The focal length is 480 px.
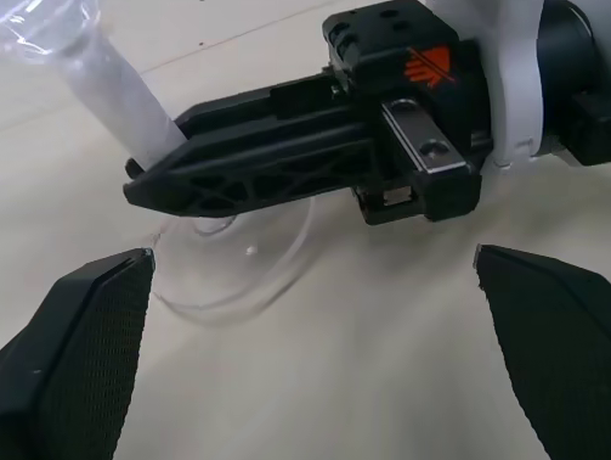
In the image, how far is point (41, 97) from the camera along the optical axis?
0.918 feet

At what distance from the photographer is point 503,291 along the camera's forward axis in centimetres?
9.4

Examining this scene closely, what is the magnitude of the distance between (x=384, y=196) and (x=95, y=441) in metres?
0.112

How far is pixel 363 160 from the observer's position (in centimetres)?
14.0

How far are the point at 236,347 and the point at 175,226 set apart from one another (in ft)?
0.212

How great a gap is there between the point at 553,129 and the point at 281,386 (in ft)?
0.364

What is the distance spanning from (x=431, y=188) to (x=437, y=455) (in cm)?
6.8

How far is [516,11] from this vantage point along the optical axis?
121 millimetres

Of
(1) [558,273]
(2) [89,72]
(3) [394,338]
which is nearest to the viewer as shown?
(1) [558,273]

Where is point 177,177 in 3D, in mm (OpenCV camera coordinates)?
(-36, -15, 137)

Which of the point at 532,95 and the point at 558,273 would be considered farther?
the point at 532,95

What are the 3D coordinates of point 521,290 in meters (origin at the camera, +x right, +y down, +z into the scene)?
(0.038, 0.011, 0.088)

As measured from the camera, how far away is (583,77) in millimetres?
143

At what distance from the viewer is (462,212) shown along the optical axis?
122 mm

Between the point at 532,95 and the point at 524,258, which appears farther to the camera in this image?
the point at 532,95

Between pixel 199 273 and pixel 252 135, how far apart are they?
0.207 feet

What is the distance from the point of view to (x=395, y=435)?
0.131 meters

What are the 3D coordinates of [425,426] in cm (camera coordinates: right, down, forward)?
(3.2, 5.2, 13.2)

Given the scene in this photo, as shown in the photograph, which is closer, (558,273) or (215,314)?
(558,273)

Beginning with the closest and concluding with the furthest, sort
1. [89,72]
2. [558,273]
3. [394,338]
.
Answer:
[558,273], [89,72], [394,338]

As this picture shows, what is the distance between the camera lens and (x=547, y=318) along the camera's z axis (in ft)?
0.263

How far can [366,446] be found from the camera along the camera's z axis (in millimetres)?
130

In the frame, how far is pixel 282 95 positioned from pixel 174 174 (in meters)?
0.042
